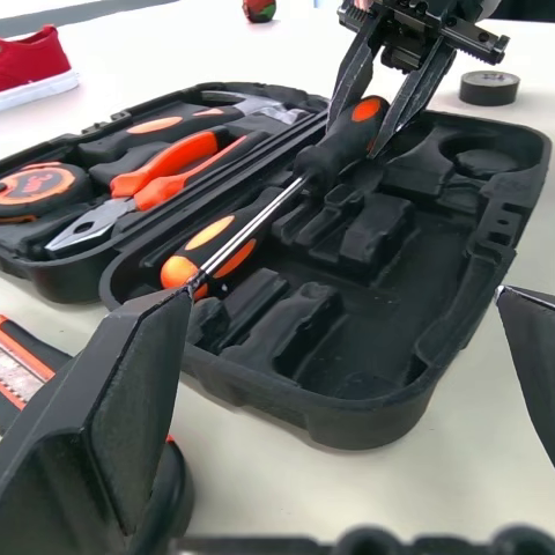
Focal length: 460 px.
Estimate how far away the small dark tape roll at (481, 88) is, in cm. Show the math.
True span ≈ 5.0 cm
Edge pixels: (459, 88), (517, 88)
Span in pixels = 517 - 459 = 58 px
Distance = focal length × true span / span in pixels = 460 × 5.0 / 58 = 39.7 cm
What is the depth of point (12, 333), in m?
0.193
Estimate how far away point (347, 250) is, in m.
0.208
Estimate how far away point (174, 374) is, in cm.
9.0
